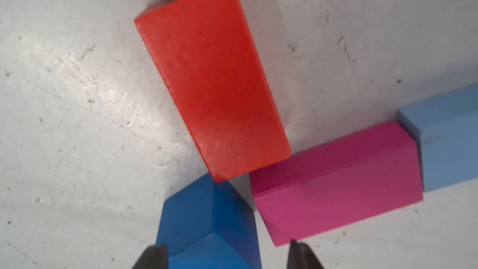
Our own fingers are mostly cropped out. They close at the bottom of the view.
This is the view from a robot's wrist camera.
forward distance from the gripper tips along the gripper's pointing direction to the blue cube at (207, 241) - 0.5 centimeters
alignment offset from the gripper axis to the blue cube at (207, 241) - Left 0.8 centimeters, then up 0.3 centimeters
